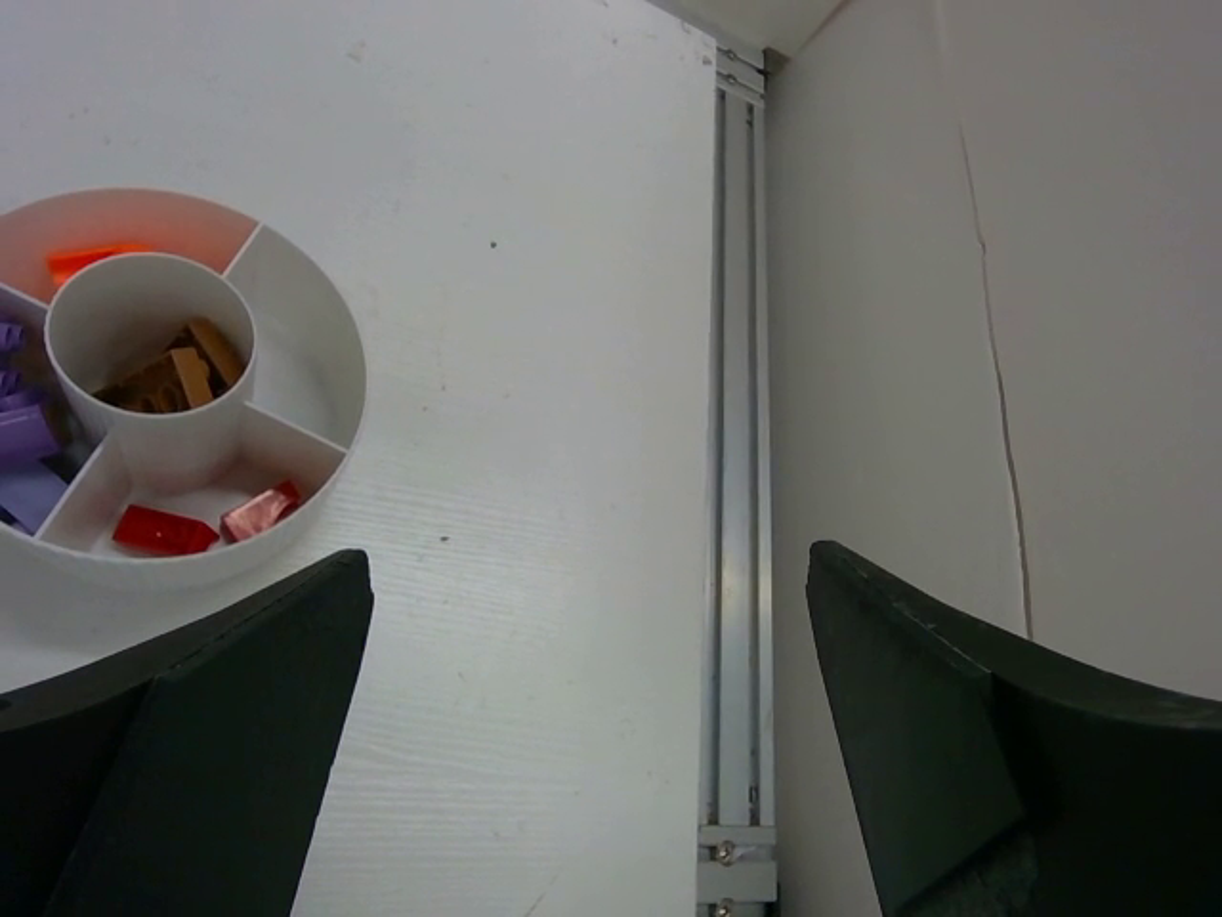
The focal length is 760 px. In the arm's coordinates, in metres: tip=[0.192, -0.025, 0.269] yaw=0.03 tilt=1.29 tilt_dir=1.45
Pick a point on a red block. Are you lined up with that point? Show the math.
Red block: at (277, 497)
Spot straight below the gripper: (367, 682)
Gap right in the picture ≈ -0.053 m
Gap up in the picture ≈ 0.071 m
Picture right, in the arm's axes = (cos(yaw), sin(yaw)) = (cos(0.03), sin(0.03)) = (1.000, 0.030)
Picture up, in the arm's axes = (-sin(yaw), cos(yaw)) = (-0.030, 1.000)
Move = gap right × picture right + gap up × picture up = -0.053 × (1.000, 0.030) + 0.071 × (-0.030, 1.000) = (-0.055, 0.069) m
Goal = tip + move = (0.192, -0.025) + (-0.055, 0.069) = (0.137, 0.044) m
Distance to move = √((-0.055)² + 0.069²) = 0.088 m
Lined up (within 0.02 m)? 0.088 ≥ 0.02, so no
